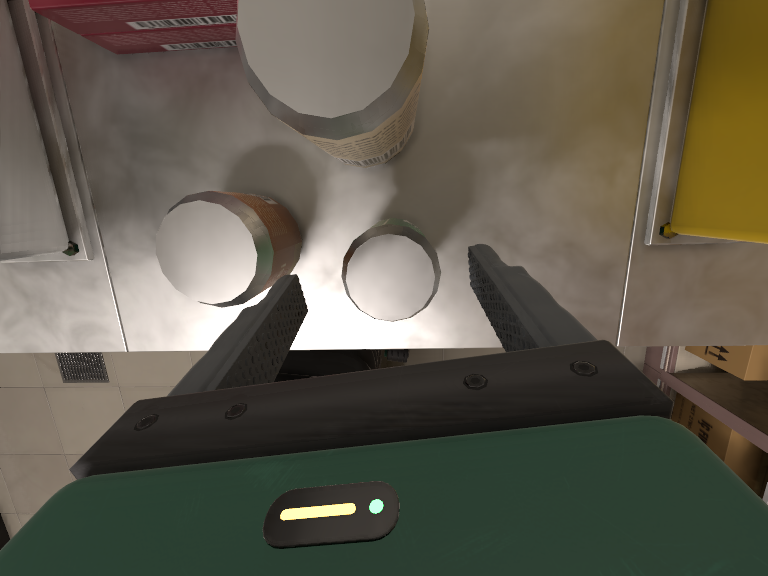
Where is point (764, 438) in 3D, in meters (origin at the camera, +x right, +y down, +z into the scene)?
(0.940, 0.372, 0.830)

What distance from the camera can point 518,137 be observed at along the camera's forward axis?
0.287 meters

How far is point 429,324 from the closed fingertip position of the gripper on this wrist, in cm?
15.8

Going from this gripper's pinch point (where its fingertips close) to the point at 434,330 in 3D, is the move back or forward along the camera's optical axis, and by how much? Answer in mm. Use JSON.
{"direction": "forward", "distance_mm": 147}

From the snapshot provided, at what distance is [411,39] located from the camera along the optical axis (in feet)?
0.476

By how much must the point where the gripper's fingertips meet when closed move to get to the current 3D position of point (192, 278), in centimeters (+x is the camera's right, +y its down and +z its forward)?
(-13.6, -0.2, 5.2)

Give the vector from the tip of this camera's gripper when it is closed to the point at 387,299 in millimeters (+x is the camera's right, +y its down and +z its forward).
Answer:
(2, 11, 22)

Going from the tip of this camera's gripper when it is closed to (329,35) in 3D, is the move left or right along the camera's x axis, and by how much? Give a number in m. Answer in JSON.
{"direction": "left", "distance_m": 0.024}

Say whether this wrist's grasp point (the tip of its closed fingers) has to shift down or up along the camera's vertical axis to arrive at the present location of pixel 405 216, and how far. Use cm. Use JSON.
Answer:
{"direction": "up", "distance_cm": 6.1}

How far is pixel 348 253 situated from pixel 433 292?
2.31 inches

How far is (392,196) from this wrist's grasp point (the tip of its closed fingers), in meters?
0.142

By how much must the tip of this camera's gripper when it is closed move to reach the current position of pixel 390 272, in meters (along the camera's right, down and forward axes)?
(0.004, -0.005, 0.018)

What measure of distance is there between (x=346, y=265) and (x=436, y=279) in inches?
2.24

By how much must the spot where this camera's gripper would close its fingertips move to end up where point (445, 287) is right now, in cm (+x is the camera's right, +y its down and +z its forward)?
(5.9, 0.4, 13.6)

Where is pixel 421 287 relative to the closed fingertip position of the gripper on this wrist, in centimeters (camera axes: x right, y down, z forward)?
(2.3, 0.4, 1.9)

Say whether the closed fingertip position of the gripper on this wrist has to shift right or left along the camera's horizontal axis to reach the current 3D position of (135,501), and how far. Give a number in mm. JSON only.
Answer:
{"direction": "left", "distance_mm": 40}

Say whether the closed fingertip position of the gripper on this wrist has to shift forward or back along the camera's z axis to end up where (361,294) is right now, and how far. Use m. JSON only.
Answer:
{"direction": "forward", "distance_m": 0.022}

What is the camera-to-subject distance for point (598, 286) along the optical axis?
31.4cm

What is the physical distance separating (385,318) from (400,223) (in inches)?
2.68

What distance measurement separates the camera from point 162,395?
139.3 cm
